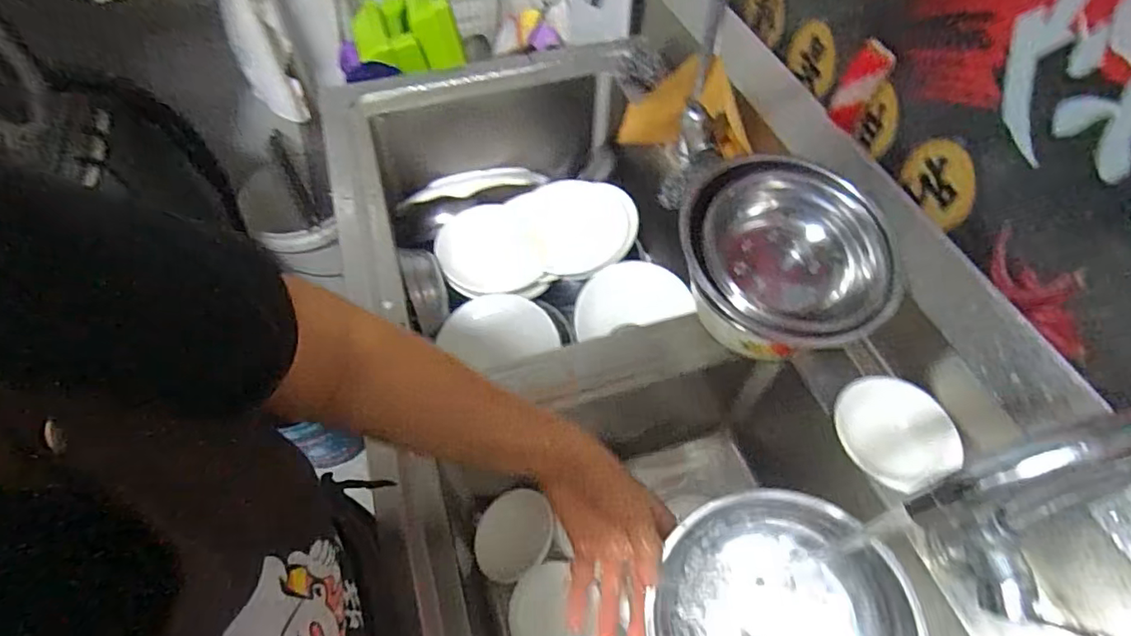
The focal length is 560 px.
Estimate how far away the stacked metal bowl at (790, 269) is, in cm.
59.7
